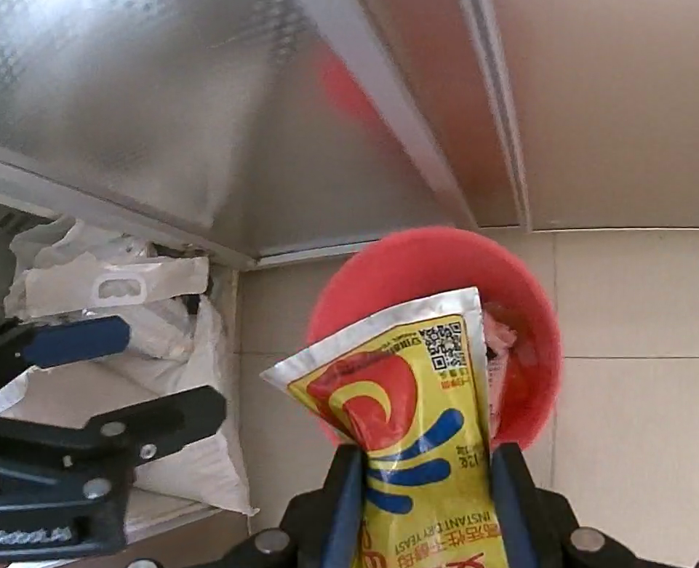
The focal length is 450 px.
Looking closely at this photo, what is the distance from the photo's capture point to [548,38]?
0.536 feet

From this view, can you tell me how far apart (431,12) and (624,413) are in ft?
1.403

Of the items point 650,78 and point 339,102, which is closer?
point 650,78

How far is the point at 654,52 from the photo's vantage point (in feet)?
0.500

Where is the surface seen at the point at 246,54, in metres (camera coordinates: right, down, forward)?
(-0.053, -0.111, 0.191)

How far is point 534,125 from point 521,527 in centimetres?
24.1

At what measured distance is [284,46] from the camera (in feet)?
0.610

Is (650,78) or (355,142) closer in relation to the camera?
(650,78)

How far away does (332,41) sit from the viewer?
181mm

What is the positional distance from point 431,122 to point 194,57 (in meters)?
0.142

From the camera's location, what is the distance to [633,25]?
140 mm

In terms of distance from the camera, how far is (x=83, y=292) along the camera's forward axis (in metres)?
0.410

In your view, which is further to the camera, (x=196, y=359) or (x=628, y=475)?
(x=196, y=359)

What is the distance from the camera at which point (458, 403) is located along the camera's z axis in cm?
8.9

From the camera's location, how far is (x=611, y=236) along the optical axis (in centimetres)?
42.9

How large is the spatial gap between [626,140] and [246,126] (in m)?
0.242

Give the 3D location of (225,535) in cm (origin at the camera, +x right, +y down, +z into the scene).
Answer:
(-17.2, 31.0, 48.5)

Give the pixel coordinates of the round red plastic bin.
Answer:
[537,326]
